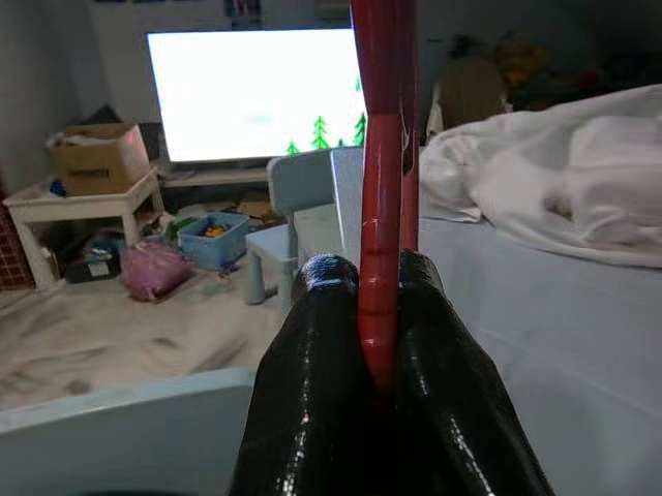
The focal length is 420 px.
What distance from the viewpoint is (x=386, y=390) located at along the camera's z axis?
0.201 feet

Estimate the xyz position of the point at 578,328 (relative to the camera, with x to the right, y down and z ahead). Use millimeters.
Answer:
(162, 53, 273)

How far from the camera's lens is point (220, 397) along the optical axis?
1.237ft

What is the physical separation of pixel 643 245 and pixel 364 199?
14.77 inches

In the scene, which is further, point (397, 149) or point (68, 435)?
point (68, 435)

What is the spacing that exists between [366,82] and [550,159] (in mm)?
400

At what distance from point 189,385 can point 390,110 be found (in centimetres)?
36.2

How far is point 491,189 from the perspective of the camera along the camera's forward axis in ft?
1.434

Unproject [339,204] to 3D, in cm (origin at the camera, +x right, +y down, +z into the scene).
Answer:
(0.8, -5.3, 50.4)

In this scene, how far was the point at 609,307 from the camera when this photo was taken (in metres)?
0.295

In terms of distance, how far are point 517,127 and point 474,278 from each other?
0.847 ft

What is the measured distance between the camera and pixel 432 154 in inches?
20.30

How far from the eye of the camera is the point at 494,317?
284 mm

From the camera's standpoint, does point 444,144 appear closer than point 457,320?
No

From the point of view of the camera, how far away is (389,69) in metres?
0.069

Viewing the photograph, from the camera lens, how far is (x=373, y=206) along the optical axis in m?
0.068

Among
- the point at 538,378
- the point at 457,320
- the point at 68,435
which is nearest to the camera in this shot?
the point at 457,320

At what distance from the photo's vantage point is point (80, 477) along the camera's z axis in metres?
0.352

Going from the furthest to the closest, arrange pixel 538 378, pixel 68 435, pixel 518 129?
pixel 518 129 → pixel 68 435 → pixel 538 378

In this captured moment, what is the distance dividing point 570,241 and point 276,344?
37.3 centimetres

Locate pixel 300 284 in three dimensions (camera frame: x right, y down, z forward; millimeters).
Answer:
(-6, 7, 81)

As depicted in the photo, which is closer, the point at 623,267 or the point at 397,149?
the point at 397,149

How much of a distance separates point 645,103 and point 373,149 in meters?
0.515
